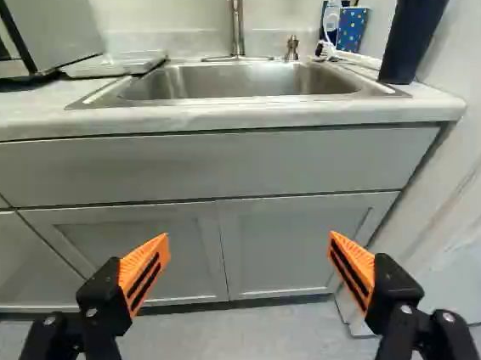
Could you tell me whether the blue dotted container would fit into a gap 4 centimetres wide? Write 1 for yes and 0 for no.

0

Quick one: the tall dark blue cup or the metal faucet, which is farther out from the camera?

The metal faucet

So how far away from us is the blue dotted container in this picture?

About 63.0 centimetres

